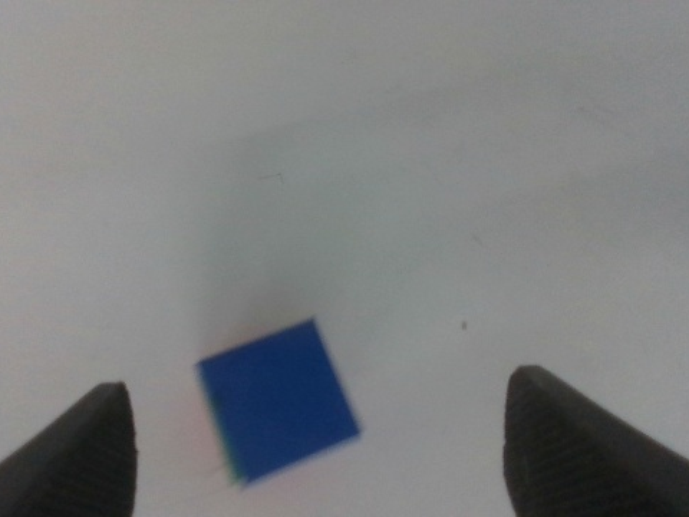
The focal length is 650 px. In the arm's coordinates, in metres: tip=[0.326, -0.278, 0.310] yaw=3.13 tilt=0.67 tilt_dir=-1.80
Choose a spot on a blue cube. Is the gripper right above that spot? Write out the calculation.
Blue cube: pixel (277, 398)
Spot straight below the gripper: (259, 443)
Offset right in the image ≈ 0.008 m
Offset up in the image ≈ 0.017 m
Image right, in the arm's axes = (cos(yaw), sin(yaw)) = (cos(3.13), sin(3.13)) = (-1.000, 0.012)
Image up, in the arm's axes = (-sin(yaw), cos(yaw)) = (-0.012, -1.000)
Move = offset right × image right + offset up × image up = 0.008 × (-1.000, 0.012) + 0.017 × (-0.012, -1.000) = (-0.008, -0.017) m
New position = tip + move = (0.326, -0.278) + (-0.008, -0.017) = (0.318, -0.295) m
Distance to move = √((-0.008)² + (-0.017)²) = 0.019 m
Lined up (within 0.02 m)? 0.019 < 0.02, so yes
